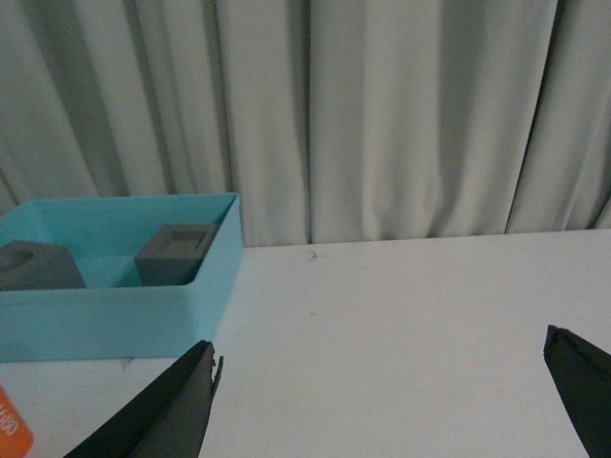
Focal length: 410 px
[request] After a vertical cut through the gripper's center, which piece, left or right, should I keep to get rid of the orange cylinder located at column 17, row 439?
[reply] right
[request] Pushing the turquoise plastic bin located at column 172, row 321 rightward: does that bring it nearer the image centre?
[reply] yes
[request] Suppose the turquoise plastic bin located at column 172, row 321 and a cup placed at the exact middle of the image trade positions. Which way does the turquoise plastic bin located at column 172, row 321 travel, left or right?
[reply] right
